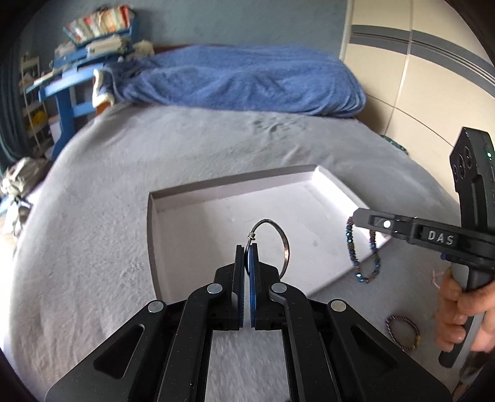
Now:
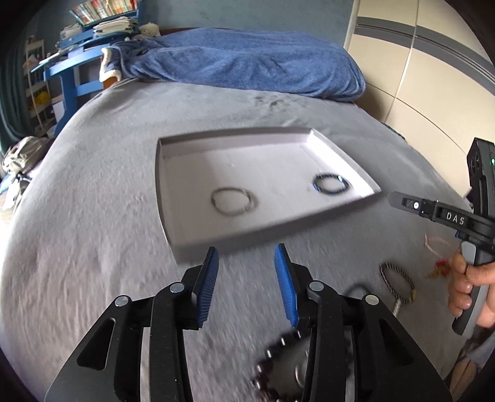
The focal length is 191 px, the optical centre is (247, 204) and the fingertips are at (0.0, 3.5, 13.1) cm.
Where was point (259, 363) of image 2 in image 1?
out of view
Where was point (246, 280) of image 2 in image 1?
[252, 355]
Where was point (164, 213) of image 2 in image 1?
[160, 286]
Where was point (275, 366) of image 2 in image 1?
out of view
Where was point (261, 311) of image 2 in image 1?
[268, 383]
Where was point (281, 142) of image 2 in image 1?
[284, 183]
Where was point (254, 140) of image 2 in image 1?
[255, 185]
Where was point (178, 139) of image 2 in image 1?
[172, 192]
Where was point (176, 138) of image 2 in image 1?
[169, 191]
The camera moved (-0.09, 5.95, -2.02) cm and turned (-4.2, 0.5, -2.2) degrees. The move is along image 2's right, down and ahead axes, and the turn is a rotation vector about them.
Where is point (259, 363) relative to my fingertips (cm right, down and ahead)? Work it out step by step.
Same point in image 1: out of view, so can't triangulate
Depth by eye: about 11.0 cm
Right of the camera: about 0.9 cm
Down from the camera: about 12.4 cm
From the fingertips = (right, down, depth) - fingertips = (0.9, 12.4, 11.0) - (0.0, 3.5, 13.1) = (0.9, 8.9, -2.1) cm
Between the fingers? no
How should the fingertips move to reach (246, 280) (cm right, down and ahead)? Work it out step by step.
Same point in image 1: (252, 355)
Lens distortion: too large to triangulate
Depth by eye: about 16.5 cm
Right of the camera: about -0.1 cm
Down from the camera: about 6.9 cm
From the fingertips = (right, down, depth) - fingertips = (-0.1, 6.9, 16.5) - (0.0, 3.5, 13.1) = (-0.1, 3.4, 3.4) cm
Between the fingers? no
